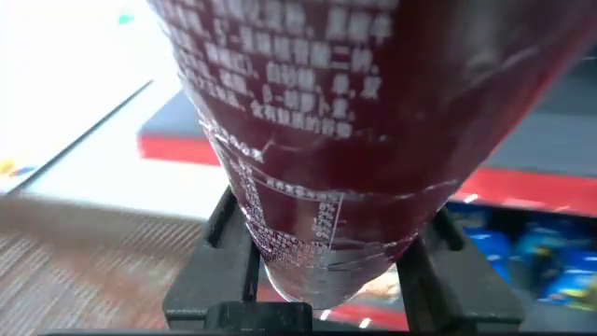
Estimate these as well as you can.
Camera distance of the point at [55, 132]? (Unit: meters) 1.551m
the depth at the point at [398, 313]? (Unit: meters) 0.628m
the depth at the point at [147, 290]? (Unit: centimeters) 40.8cm
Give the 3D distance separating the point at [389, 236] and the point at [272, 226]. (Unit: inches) 1.0in
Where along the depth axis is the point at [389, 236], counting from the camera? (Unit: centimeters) 6.5cm
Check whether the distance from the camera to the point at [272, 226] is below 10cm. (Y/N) Y
